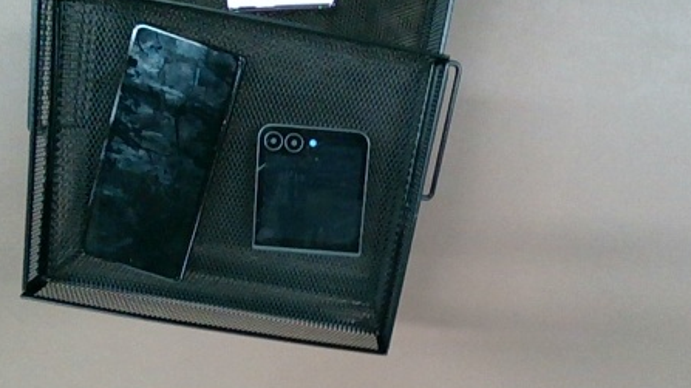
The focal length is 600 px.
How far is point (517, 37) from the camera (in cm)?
49.5
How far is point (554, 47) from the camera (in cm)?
49.7
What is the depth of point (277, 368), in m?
0.560
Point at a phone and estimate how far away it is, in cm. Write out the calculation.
Pixel: (180, 84)
Endpoints: (127, 264), (189, 41)
Size in the image = √((189 - 127)² + (264 - 41)²) = 231 px
True size ≈ 15.7 cm
Distance from the camera = focal length × true size / size in the image = 600 × 15.7 / 231 = 40.8 cm
